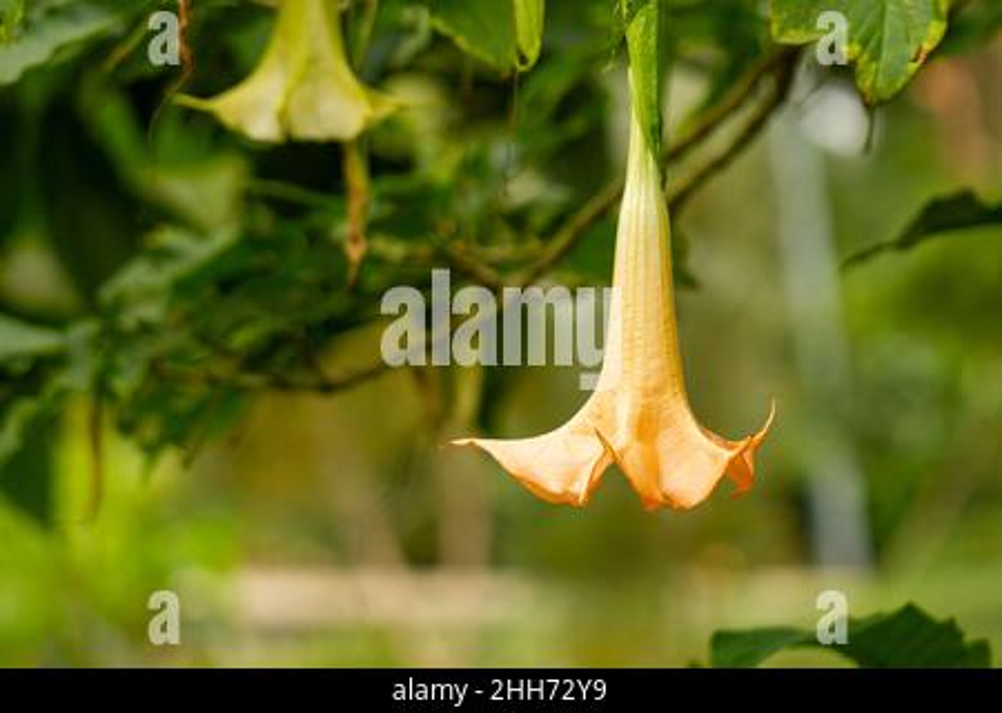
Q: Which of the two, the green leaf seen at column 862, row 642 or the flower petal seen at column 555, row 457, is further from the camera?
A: The green leaf.
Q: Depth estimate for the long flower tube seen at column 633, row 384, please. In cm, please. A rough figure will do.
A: Looks like 125 centimeters.
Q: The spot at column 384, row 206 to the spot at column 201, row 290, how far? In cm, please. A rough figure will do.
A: Somewhere around 13 centimeters.
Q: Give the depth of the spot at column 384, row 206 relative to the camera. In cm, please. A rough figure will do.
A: 170 centimeters or so.
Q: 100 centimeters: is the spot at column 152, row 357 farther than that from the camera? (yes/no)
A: Yes.
